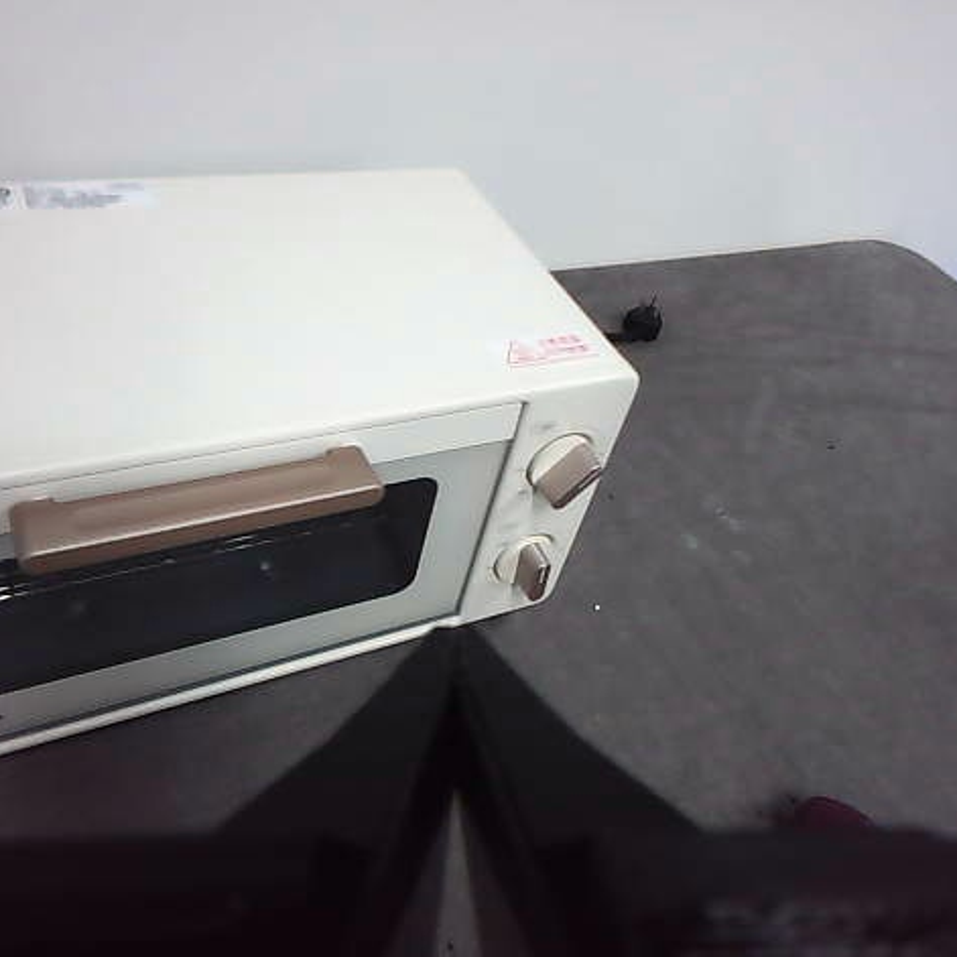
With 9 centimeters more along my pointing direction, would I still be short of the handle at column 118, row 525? yes
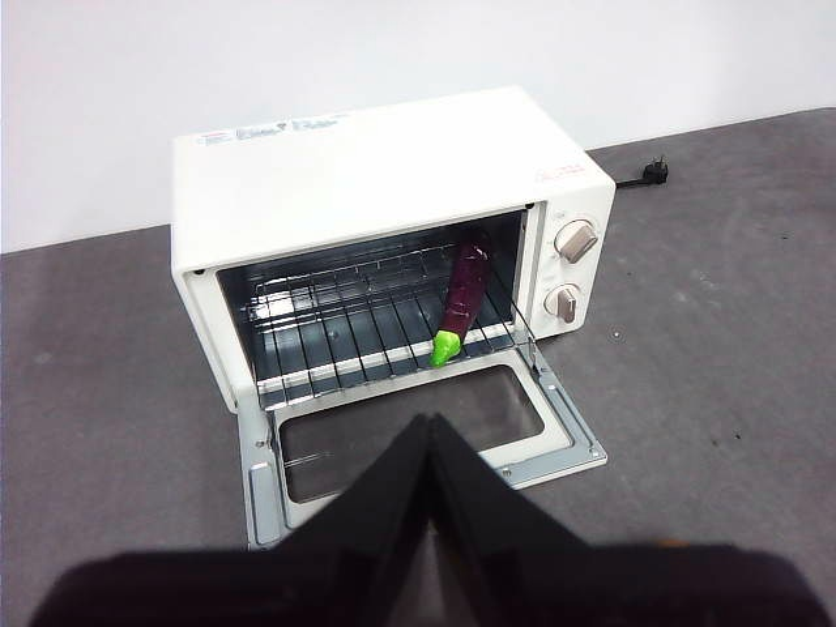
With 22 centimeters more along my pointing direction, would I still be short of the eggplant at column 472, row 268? yes
